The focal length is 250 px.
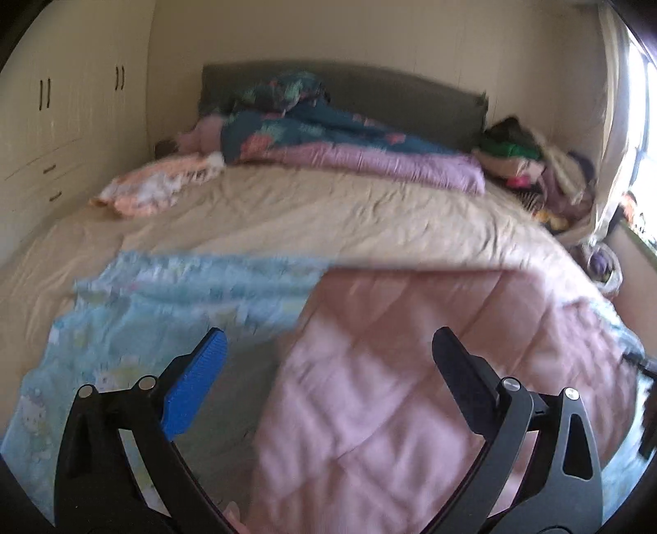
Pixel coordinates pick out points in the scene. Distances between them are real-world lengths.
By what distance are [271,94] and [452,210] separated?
3.130ft

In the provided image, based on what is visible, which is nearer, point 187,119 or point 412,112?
point 412,112

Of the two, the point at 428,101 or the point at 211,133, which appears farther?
the point at 428,101

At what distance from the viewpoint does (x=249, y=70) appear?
4.430 feet

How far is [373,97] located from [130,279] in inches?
66.83

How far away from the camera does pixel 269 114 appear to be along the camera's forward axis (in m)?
1.020

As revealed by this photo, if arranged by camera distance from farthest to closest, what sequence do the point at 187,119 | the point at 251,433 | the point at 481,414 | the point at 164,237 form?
the point at 187,119
the point at 164,237
the point at 251,433
the point at 481,414

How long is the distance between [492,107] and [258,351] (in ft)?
7.745

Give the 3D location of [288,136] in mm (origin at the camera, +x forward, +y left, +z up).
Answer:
(929, 159, 505)

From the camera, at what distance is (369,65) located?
4.756ft

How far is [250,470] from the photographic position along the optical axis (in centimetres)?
16.2

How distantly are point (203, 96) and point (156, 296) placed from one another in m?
1.815

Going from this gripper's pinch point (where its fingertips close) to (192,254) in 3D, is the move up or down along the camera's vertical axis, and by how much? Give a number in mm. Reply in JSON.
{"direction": "up", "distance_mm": 48}

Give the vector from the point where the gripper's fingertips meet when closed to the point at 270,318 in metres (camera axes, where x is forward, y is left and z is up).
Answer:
(0.186, 0.075, -0.039)

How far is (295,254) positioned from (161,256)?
26.0 centimetres

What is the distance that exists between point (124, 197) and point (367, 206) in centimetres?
71.6

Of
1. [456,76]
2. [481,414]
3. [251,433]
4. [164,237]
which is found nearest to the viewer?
[481,414]

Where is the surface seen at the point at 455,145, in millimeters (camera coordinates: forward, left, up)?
(1515, -912, 831)

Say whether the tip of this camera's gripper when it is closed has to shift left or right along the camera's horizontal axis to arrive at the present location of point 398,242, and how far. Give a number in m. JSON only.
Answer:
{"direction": "right", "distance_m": 0.157}

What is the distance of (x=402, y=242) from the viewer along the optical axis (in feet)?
1.795

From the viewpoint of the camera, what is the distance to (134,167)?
1.698m

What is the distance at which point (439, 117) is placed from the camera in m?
1.443

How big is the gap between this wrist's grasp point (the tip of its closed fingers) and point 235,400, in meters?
0.172

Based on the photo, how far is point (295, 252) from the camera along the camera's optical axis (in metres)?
0.464

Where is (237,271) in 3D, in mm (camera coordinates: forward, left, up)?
(381, 142, -16)

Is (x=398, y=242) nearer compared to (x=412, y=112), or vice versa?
(x=398, y=242)

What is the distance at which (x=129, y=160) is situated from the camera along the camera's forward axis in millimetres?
1609
